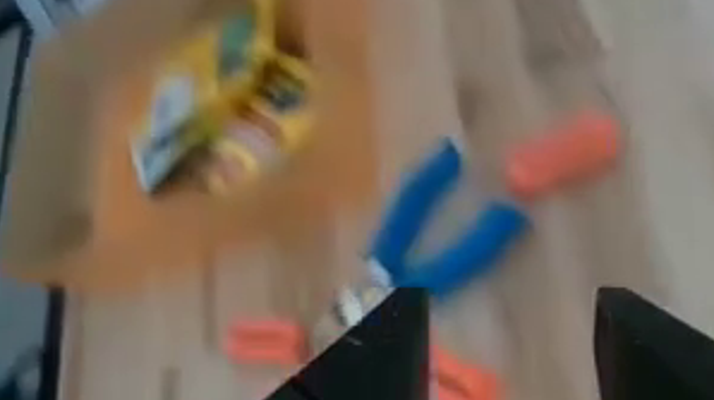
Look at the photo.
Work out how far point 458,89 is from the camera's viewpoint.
42.6 cm
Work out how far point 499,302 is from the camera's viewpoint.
36.7 cm
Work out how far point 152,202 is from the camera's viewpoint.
54.6 cm
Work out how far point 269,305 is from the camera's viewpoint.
45.4 cm
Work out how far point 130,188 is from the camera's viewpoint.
56.6 cm
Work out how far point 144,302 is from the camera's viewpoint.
51.8 cm
